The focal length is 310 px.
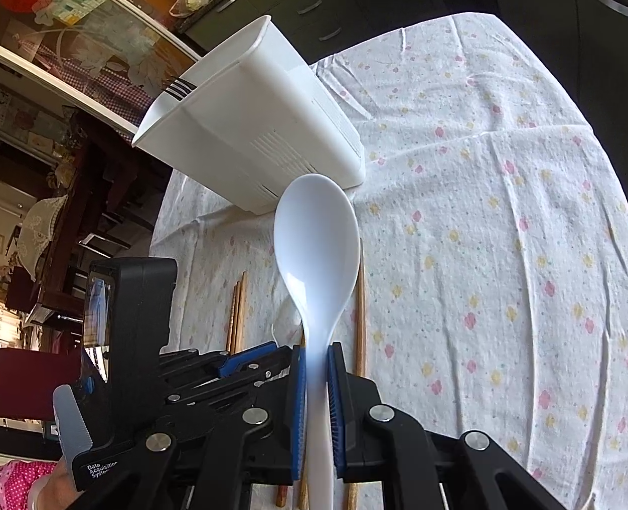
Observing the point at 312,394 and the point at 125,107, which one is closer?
the point at 312,394

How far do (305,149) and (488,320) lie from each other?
180 mm

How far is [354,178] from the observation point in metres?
0.264

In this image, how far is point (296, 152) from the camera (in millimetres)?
233

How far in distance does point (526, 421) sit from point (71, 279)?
10.083 ft

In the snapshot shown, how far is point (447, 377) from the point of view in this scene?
0.178m

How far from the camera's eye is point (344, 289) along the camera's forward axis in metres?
0.134

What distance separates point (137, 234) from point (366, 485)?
2.706 metres

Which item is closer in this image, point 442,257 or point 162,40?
point 442,257

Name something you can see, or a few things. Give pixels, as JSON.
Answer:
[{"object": "white plastic spoon", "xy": [316, 236]}, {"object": "pink sleeve", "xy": [13, 497]}]

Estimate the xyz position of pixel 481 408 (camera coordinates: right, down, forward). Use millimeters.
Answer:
(107, 95, 157)

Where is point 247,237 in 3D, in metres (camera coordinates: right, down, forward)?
(-0.073, -0.020, 0.333)

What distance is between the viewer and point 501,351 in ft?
0.541

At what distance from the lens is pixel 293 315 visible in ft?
0.866

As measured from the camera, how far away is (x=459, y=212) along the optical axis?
0.215 meters

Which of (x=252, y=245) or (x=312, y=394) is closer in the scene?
(x=312, y=394)

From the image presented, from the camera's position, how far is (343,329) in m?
0.234

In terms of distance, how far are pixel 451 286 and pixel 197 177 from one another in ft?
0.766
